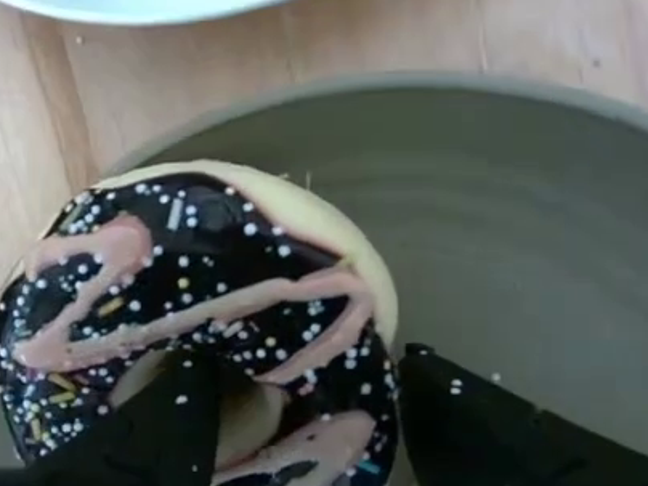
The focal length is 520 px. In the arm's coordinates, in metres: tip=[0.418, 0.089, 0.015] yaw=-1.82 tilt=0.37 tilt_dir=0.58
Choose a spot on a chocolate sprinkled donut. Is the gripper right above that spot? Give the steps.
Chocolate sprinkled donut: at (209, 345)
Going straight down, the gripper lands at: (307, 362)
Offset right in the picture ≈ -0.012 m
Offset up in the picture ≈ 0.008 m
Picture right, in the arm's axes = (cos(yaw), sin(yaw)) = (cos(-1.82), sin(-1.82)) = (-0.247, -0.969)
Picture up, in the arm's axes = (-sin(yaw), cos(yaw)) = (0.969, -0.247)
Move = offset right × picture right + offset up × picture up = -0.012 × (-0.247, -0.969) + 0.008 × (0.969, -0.247) = (0.011, 0.010) m
Target = tip + move = (0.418, 0.089) + (0.011, 0.010) = (0.429, 0.099) m
Distance to move = √(0.011² + 0.010²) = 0.015 m
Lined up (within 0.02 m)? 0.015 < 0.02, so yes
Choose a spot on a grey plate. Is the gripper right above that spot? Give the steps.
Grey plate: at (578, 225)
Going straight down, the gripper lands at: (307, 362)
Offset right in the picture ≈ 0.051 m
Offset up in the picture ≈ 0.028 m
Picture right, in the arm's axes = (cos(yaw), sin(yaw)) = (cos(-1.82), sin(-1.82)) = (-0.247, -0.969)
Picture up, in the arm's axes = (-sin(yaw), cos(yaw)) = (0.969, -0.247)
Move = offset right × picture right + offset up × picture up = 0.051 × (-0.247, -0.969) + 0.028 × (0.969, -0.247) = (0.015, -0.056) m
Target = tip + move = (0.418, 0.089) + (0.015, -0.056) = (0.433, 0.033) m
Distance to move = √(0.015² + (-0.056)²) = 0.058 m
Lined up (within 0.02 m)? 0.058 ≥ 0.02, so no
